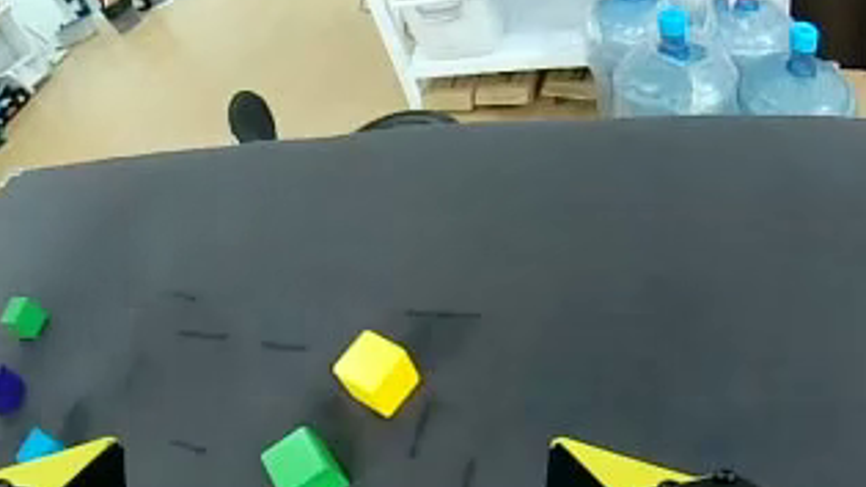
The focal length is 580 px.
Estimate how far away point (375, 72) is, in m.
2.136
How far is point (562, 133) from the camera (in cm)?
41.4
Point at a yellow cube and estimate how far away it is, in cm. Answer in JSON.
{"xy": [378, 372], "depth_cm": 29.8}
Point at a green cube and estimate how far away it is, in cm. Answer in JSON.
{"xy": [303, 471], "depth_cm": 27.5}
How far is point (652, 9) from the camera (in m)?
1.076
